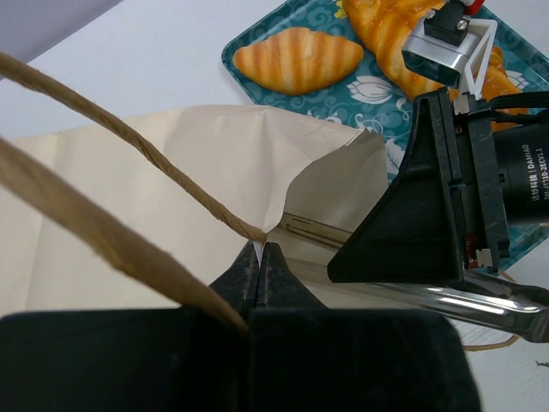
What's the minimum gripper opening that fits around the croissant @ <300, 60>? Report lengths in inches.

I'd say 2.7 inches.

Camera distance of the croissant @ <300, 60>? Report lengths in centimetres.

The camera is 34.7 centimetres from the croissant @ <300, 60>.

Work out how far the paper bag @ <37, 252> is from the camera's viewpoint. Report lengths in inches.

Around 14.8 inches.

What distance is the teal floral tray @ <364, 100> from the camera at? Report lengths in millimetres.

I'd say 371 millimetres.

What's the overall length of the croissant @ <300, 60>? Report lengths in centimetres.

It measures roughly 11.2 centimetres.

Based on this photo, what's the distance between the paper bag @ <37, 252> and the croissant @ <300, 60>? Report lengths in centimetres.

Roughly 36.0 centimetres.

